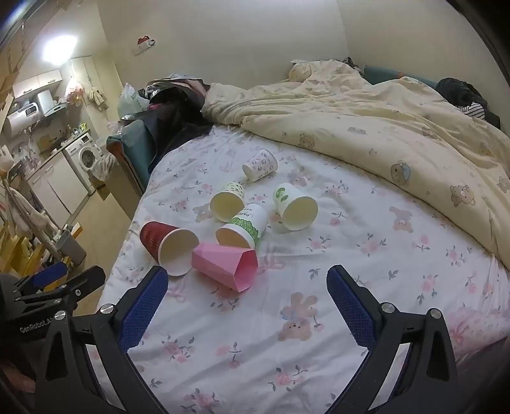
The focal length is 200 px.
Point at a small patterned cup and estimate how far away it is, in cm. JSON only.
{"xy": [259, 165], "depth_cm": 47.6}
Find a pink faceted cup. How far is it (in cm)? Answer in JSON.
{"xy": [226, 264], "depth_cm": 26.6}
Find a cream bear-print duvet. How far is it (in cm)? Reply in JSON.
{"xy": [366, 127], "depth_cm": 43.8}
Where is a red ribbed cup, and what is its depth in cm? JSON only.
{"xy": [167, 245], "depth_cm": 30.4}
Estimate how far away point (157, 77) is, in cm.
126.9
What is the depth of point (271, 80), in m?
1.352
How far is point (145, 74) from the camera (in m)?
1.234
